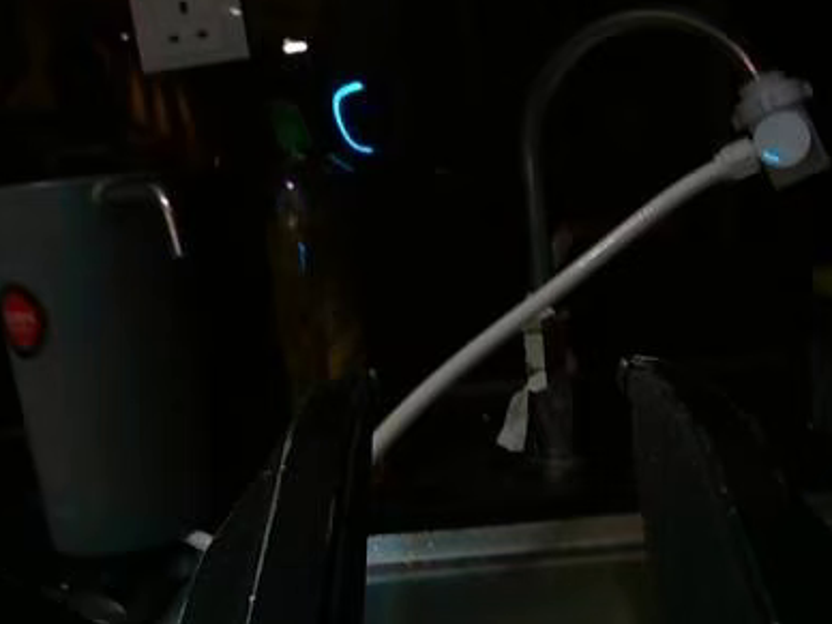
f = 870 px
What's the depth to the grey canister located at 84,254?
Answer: 52.5 centimeters
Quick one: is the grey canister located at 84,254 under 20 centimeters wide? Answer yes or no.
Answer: yes
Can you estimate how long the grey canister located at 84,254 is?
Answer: 23.5 centimeters
